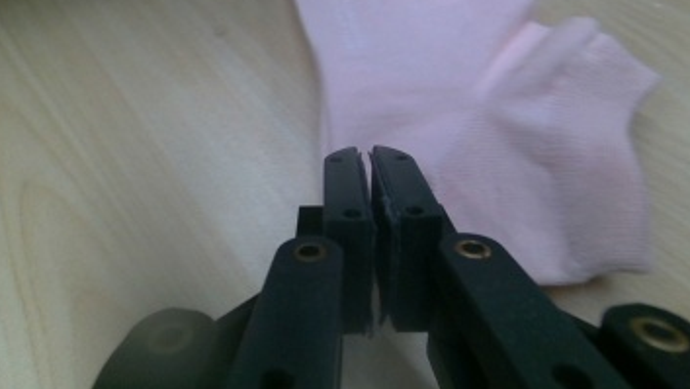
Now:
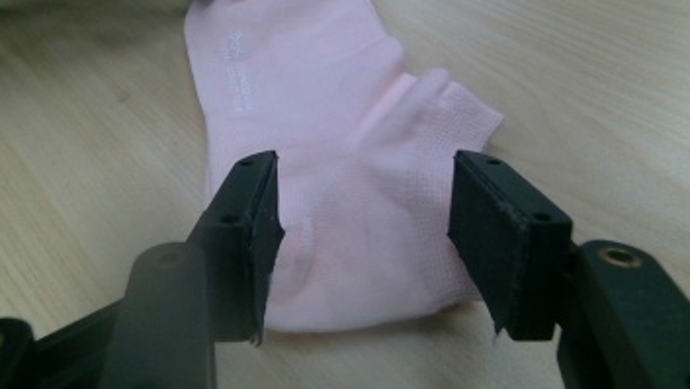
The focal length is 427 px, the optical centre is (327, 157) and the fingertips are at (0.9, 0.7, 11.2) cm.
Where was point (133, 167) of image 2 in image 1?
[235, 107]
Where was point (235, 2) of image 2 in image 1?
out of view
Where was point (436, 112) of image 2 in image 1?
[582, 65]
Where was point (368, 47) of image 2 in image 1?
out of view
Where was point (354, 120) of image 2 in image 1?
[479, 68]
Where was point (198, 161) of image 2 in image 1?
[305, 107]
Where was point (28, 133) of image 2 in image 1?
[123, 61]
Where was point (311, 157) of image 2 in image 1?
[433, 105]
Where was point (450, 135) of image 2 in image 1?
[596, 92]
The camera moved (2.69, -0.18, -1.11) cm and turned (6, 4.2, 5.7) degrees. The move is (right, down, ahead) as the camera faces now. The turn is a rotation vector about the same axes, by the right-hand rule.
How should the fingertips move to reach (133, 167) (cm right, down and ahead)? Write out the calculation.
Same point in image 1: (235, 107)
Lens distortion: small
With the camera's turn undone = (235, 107) rotated by (-6, -4.2, -5.7) degrees = (200, 162)
Parallax in x = 200 - 133 = 67 px
Pixels from centre = 200 - 327 = -127 px
Depth = (focal length × move right - pixels from centre × move ahead) / parallax = (427 × 2.69 - (-127) × (-1.11)) / 67 = (1148.63 - 140.97) / 67 = 1007.66 / 67 = 15.0 cm
Right of the camera = (x - centre x) × depth / focal length = (133 - 327) × 15.0 / 427 = -6.8 cm
Down from the camera = (y - centre y) × depth / focal length = (167 - 157) × 15.0 / 427 = 0.4 cm
Offset = (right, down, depth) - fingertips = (-6.8, 0.4, 15.0) - (0.9, 0.7, 11.2) = (-7.7, -0.3, 3.8) cm
Between the fingers? no
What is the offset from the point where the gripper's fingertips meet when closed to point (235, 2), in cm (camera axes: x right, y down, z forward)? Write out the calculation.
Same point in image 1: out of view, so can't triangulate
Estimated depth ≈ 19.4 cm
Right of the camera = (x - centre x) × depth / focal length = (235 - 327) × 19.4 / 427 = -4.2 cm
Down from the camera = (y - centre y) × depth / focal length = (2 - 157) × 19.4 / 427 = -7.0 cm
Offset = (right, down, depth) - fingertips = (-4.2, -7.0, 19.4) - (0.9, 0.7, 11.2) = (-5.1, -7.7, 8.2) cm
Between the fingers? no
